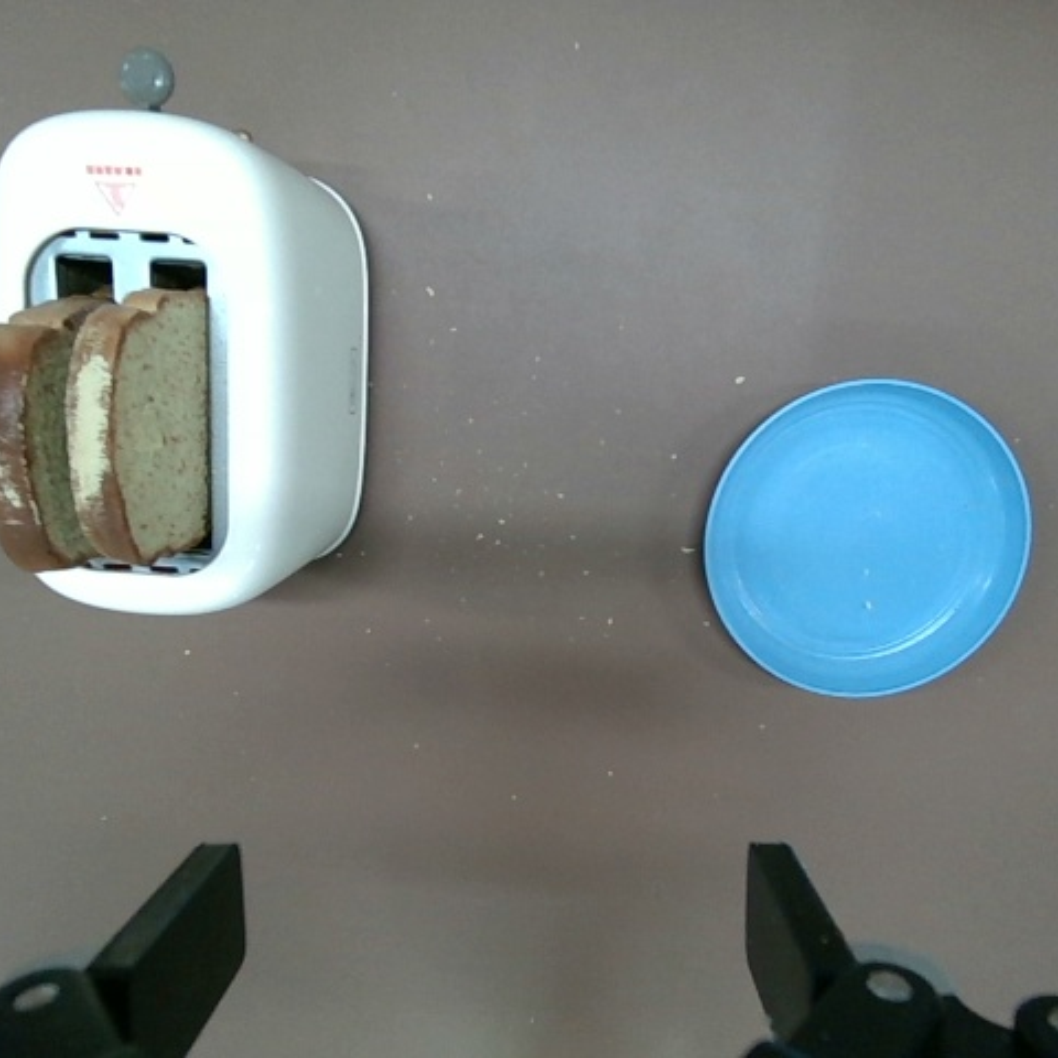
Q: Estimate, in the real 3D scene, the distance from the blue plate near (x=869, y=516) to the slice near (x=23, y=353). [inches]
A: 17.9
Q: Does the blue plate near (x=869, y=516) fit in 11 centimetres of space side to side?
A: no
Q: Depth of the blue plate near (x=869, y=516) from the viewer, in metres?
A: 0.534
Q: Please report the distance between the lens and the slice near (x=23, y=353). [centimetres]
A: 30.8
